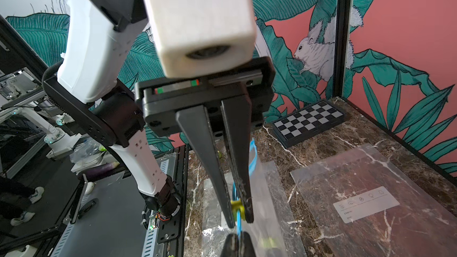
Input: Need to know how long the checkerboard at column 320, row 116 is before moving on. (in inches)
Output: 9.7 in
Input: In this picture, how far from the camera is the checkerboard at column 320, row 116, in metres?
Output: 0.672 m
